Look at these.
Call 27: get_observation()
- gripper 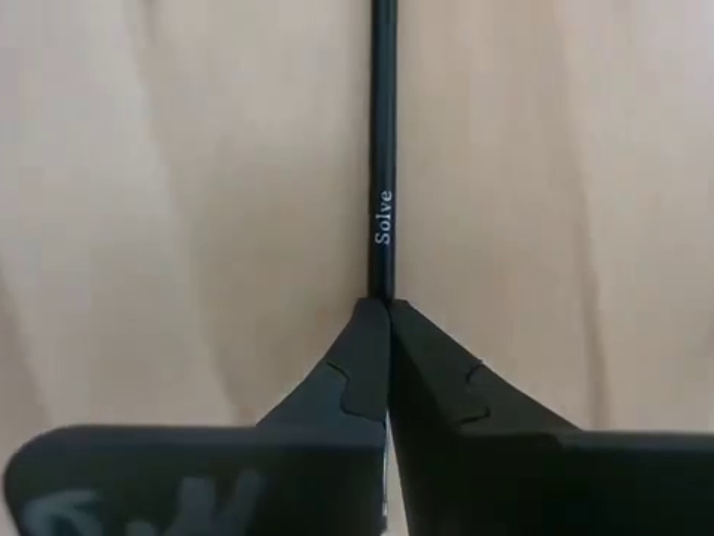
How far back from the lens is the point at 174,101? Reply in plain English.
The photo places the point at 174,101 at a depth of 10.1 cm.

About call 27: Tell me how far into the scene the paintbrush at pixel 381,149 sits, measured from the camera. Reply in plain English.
The distance from the camera to the paintbrush at pixel 381,149 comes out to 10.6 cm.

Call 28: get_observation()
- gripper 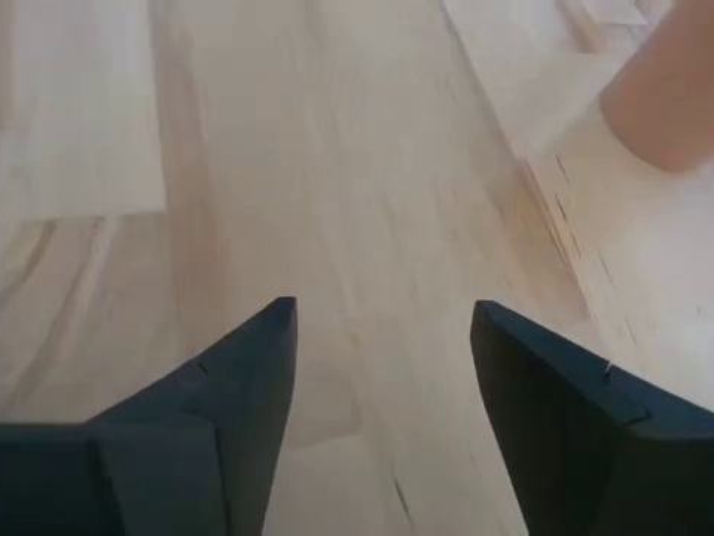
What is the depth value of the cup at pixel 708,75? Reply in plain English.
The camera sees the cup at pixel 708,75 at a depth of 19.2 cm.

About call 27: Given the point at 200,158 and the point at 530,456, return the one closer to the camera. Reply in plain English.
The nearer to the camera, of the point at 200,158 and the point at 530,456, is the point at 530,456.

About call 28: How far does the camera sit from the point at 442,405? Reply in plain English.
The distance from the camera to the point at 442,405 comes out to 14.6 cm.

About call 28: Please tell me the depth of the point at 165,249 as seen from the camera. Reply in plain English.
The depth at the point at 165,249 is 14.6 cm.

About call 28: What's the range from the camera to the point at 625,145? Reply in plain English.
The point at 625,145 sits 22.5 cm from the camera.

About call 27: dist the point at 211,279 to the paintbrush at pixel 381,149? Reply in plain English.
The distance from the point at 211,279 to the paintbrush at pixel 381,149 is 4.7 cm.

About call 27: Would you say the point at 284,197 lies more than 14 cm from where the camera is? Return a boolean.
False

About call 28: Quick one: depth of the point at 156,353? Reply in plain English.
The distance from the camera to the point at 156,353 is 13.1 cm.

